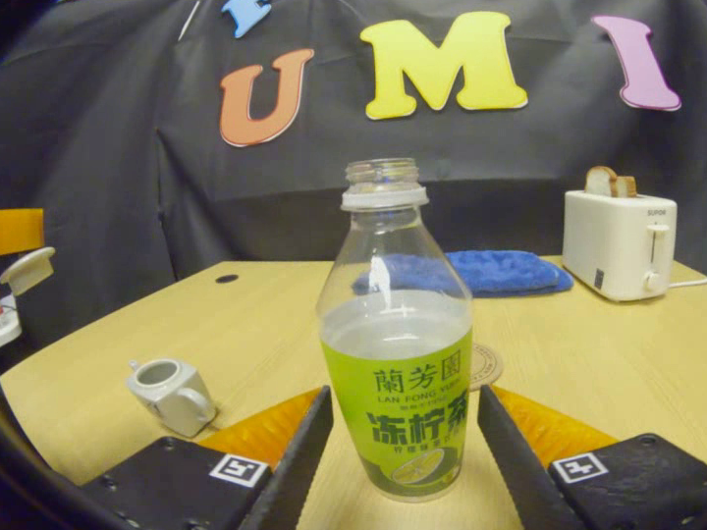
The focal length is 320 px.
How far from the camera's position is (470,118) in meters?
0.522

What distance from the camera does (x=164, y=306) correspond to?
535 mm

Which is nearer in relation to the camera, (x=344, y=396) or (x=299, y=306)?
(x=344, y=396)

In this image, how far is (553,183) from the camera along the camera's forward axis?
0.481 meters

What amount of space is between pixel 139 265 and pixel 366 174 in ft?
3.072

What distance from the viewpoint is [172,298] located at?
22.66 inches

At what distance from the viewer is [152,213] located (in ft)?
2.826

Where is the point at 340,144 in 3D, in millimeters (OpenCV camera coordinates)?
(-37, -300, 653)

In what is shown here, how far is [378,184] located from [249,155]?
0.780m

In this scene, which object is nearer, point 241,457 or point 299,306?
point 241,457

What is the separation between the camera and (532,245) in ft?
1.770

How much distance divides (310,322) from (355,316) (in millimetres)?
313

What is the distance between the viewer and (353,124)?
631 millimetres

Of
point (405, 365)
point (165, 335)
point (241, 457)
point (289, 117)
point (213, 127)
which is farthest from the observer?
point (213, 127)

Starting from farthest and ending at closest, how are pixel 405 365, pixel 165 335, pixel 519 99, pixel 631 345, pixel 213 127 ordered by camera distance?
1. pixel 213 127
2. pixel 519 99
3. pixel 165 335
4. pixel 631 345
5. pixel 405 365

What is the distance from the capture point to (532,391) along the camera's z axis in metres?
0.205

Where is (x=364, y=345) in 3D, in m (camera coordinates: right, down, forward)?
(0.003, 0.031, 0.104)

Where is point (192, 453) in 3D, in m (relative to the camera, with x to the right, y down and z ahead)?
(-0.054, 0.067, 0.073)

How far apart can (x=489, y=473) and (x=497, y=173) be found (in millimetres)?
552

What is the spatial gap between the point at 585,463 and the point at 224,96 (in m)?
1.090

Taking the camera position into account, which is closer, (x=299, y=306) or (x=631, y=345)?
(x=631, y=345)

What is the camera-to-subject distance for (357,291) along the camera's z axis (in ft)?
0.360

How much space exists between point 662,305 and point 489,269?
0.278 meters
